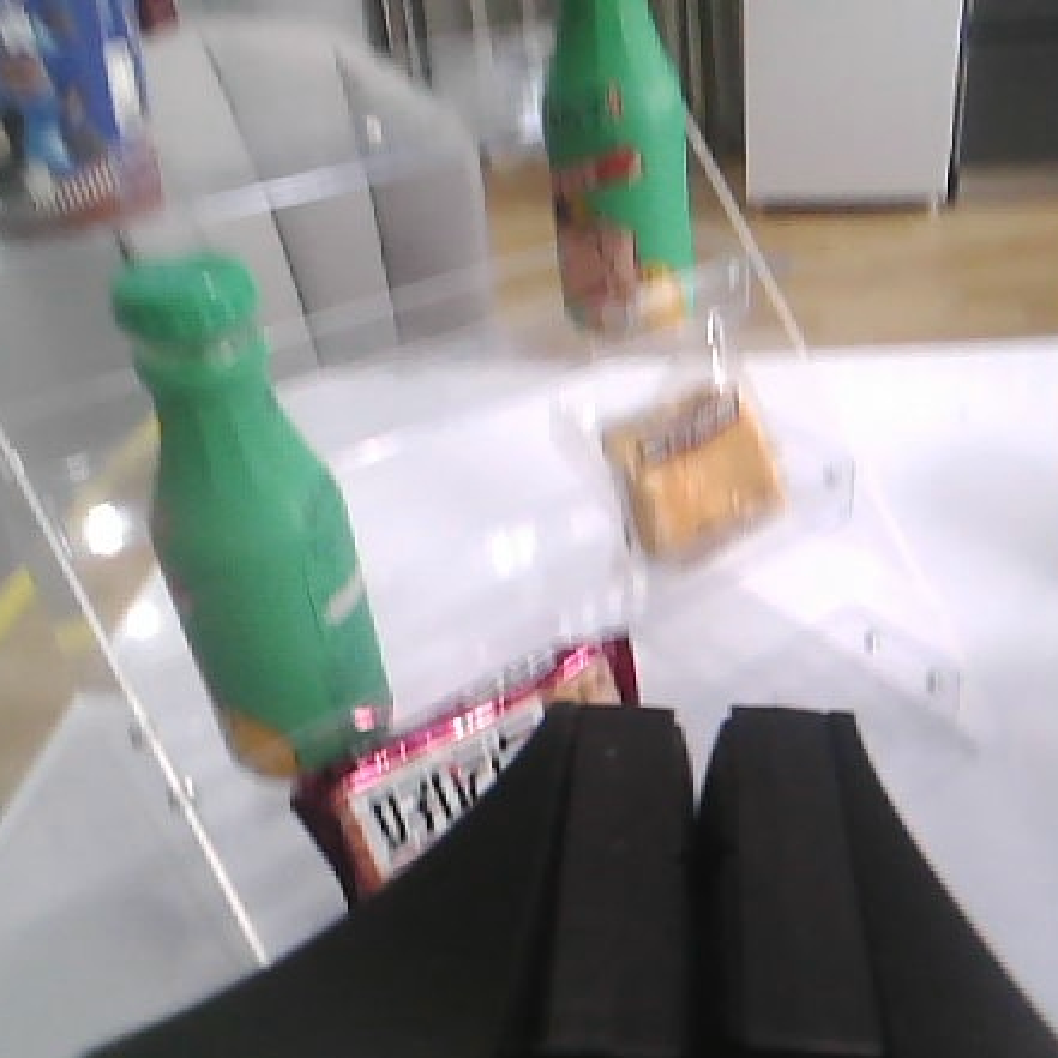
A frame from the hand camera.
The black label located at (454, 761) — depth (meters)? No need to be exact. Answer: 0.44 m.
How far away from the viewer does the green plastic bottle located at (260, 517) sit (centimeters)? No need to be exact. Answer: 40 cm.
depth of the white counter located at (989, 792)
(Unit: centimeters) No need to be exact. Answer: 58 cm.
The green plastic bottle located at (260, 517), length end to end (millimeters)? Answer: 193 mm.
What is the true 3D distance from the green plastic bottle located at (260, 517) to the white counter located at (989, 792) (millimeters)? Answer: 366 mm.
